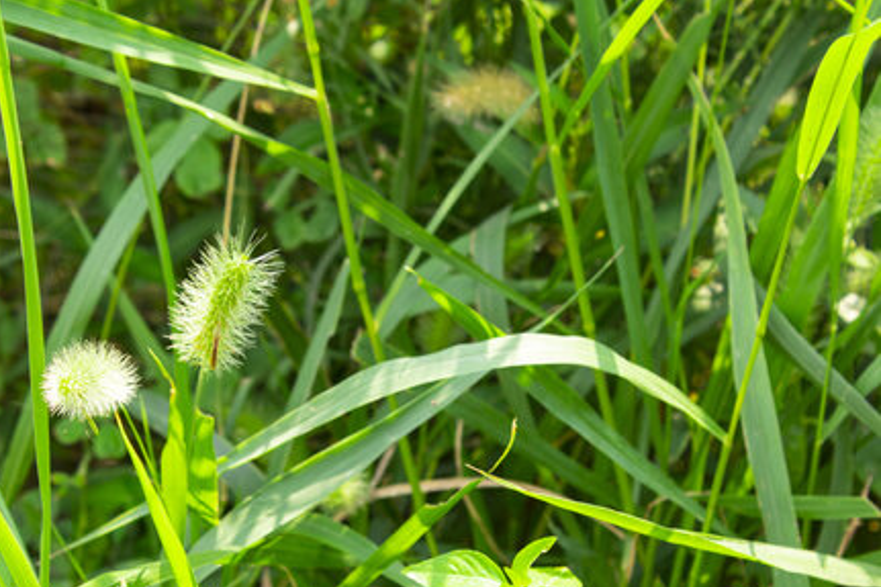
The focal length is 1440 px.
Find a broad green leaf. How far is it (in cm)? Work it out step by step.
Pixel: (458, 367)
Endpoints: (229, 453), (675, 387)
Apparent size = sqrt((675 - 229)**2 + (453 - 387)**2) = 451 px
Actual size ~ 14.2 cm
Depth = focal length * actual size / apparent size = 1440 * 14.2 / 451 = 45.3 cm
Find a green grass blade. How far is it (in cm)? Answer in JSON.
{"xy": [757, 395], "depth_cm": 47.6}
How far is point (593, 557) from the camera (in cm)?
53.2
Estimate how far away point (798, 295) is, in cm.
50.0
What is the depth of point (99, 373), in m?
0.416
